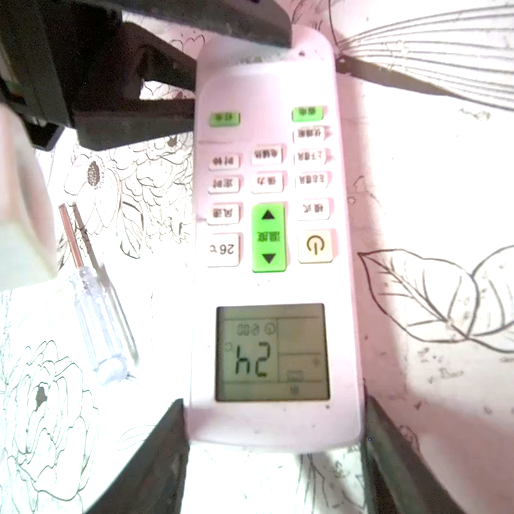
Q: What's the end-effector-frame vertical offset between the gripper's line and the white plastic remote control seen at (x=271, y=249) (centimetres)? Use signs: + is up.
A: 4.4
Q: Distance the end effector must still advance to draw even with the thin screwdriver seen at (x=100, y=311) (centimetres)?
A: 7.9
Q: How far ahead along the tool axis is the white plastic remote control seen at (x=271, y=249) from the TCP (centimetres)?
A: 2.5
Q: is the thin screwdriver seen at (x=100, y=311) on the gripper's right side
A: No.
